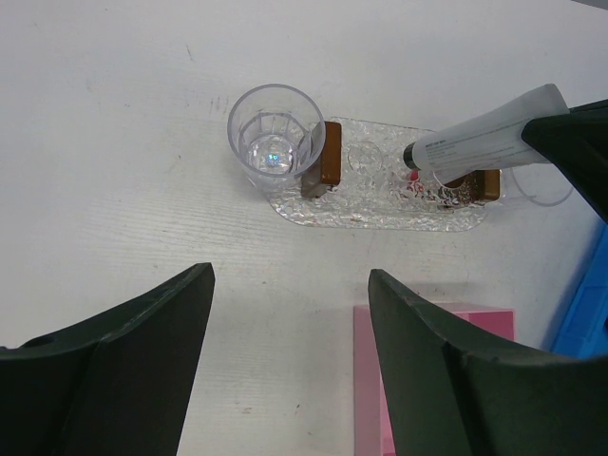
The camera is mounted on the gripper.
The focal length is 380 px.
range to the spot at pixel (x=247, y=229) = 15.7 inches
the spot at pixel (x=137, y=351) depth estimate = 3.3 inches
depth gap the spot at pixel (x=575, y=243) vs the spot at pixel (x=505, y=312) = 4.5 inches
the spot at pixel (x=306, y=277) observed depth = 16.0 inches
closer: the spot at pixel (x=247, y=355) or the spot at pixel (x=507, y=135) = The spot at pixel (x=507, y=135)
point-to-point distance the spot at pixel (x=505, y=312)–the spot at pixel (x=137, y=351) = 15.3 inches
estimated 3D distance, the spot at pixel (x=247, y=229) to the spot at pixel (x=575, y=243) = 17.1 inches
